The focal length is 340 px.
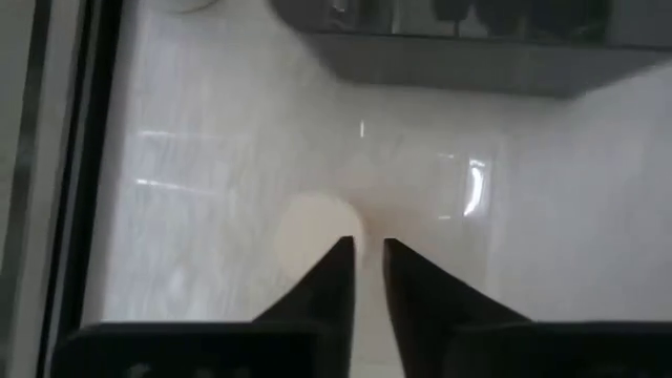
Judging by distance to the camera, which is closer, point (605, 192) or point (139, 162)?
point (605, 192)

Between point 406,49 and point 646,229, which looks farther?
point 646,229

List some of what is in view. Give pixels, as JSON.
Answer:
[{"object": "blurred white cap", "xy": [314, 233]}]

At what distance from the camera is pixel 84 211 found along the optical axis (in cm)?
25.6

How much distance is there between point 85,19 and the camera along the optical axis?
0.836 feet

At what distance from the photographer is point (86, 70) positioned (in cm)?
25.4

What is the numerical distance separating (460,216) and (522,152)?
0.057 metres

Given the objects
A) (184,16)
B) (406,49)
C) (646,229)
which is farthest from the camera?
(184,16)

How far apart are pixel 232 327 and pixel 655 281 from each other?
27.2 centimetres

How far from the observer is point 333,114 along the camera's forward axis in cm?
23.7

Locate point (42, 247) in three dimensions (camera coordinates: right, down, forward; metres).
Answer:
(-0.228, 0.042, 0.259)

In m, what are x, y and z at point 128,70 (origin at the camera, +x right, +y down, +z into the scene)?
(-0.163, -0.094, 0.262)

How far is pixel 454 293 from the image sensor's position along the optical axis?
68mm

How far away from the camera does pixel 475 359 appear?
1.95 inches

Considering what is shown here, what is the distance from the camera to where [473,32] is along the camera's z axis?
0.143 meters

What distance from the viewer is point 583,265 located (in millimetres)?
214

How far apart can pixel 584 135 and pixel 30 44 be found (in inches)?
16.01

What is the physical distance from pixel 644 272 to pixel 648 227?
0.092 feet
